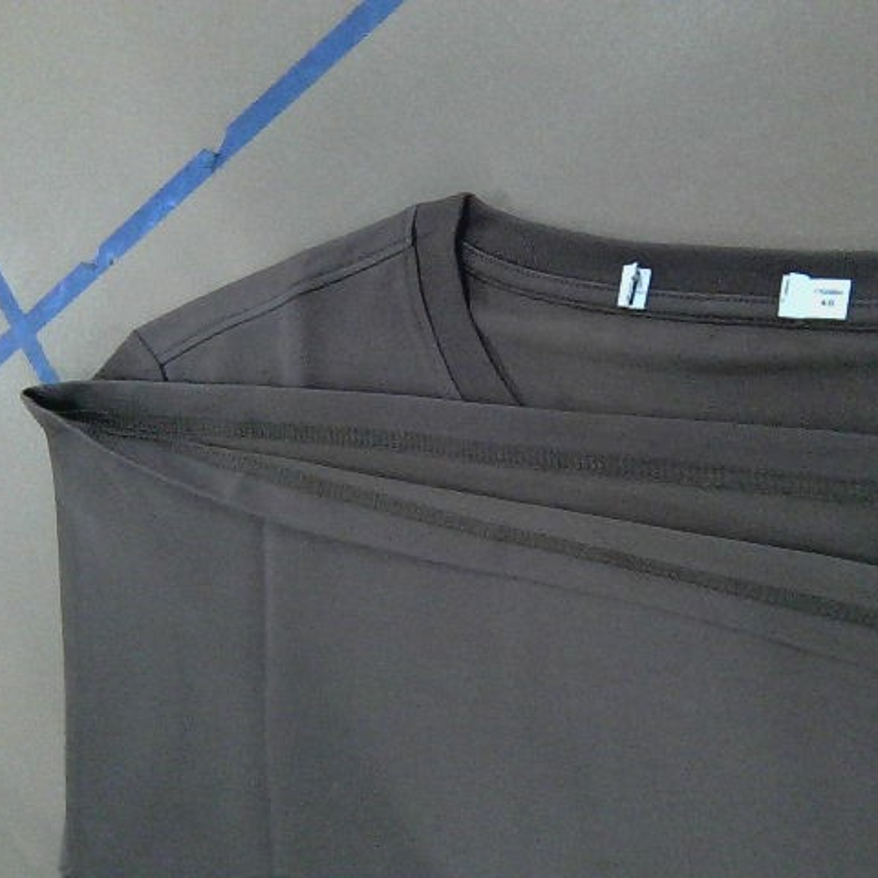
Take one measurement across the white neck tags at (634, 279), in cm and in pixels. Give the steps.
True size ≈ 1.5 cm
Edge pixels: (630, 308), (638, 261)
Size in the image = √((638 − 630)² + (308 − 261)²) = 48 px
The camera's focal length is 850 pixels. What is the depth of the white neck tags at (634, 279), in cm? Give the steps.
Distance from the camera = focal length × true size / size in the image = 850 × 1.5 / 48 = 26.6 cm
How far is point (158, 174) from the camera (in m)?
0.333
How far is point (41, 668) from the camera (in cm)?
39.7
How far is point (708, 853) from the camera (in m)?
0.288
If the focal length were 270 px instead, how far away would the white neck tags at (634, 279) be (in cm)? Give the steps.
Distance from the camera = focal length × true size / size in the image = 270 × 1.5 / 48 = 8.4 cm
